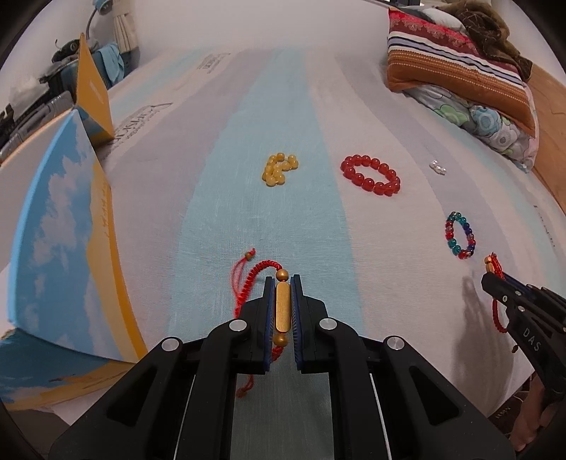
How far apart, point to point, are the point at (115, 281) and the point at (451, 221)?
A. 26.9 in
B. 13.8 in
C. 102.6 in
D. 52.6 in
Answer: B
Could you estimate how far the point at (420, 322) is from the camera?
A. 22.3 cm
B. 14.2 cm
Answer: B
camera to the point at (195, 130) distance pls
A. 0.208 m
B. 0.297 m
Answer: B
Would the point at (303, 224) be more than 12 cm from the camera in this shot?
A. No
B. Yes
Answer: B
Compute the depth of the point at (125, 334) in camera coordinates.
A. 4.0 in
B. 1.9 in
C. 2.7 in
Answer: A
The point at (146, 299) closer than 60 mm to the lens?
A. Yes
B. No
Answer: B
